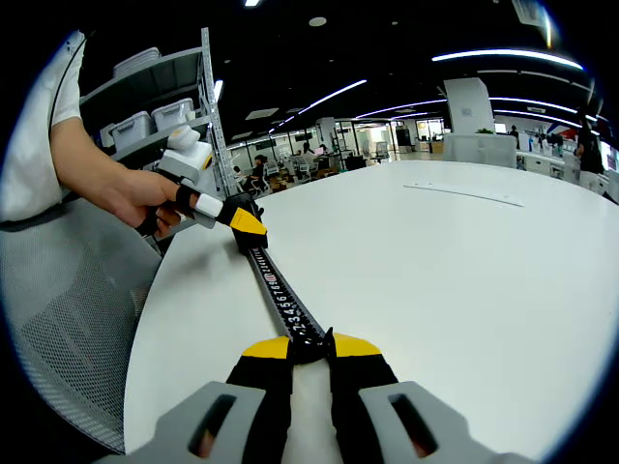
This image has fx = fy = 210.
Tell me the distance from the viewpoint to the point at 200,211. I need it in meters. Roughly is fine.
0.23 m.
Answer this for the image: the point at 177,112 closer to the camera than the point at 472,129? Return a boolean.
True
Find the distance between the point at 379,155 and the camera. I need it in meters. Roughly is fine.
5.03 m.
What is the distance between the camera and the point at 275,183 in meters? Roughly is fine.
4.80 m.
Range to the point at 225,362 in meters? Roughly is fine.
0.12 m.
From where this photo was taken, how far away is the point at 365,246 in meters? Roughly is fine.
0.24 m.
how far is the point at 275,183 from the point at 472,129 in real life
I need it in meters. Roughly is fine.
5.03 m.
